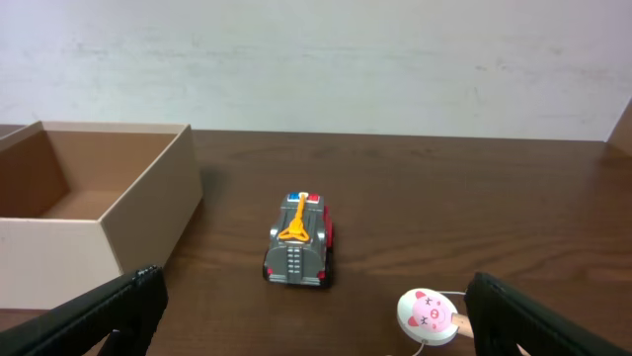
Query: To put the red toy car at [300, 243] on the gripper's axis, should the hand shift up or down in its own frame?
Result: down
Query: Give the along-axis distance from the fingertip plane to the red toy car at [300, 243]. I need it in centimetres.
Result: roughly 15.5 centimetres
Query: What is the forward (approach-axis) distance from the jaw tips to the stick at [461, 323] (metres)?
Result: roughly 0.116 metres
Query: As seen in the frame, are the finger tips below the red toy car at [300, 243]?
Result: yes
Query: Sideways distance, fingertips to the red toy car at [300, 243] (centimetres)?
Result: 1.2 centimetres left
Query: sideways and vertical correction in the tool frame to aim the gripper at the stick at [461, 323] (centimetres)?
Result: 12.1 centimetres right; 14.6 centimetres down
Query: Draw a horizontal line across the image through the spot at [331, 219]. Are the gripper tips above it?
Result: no
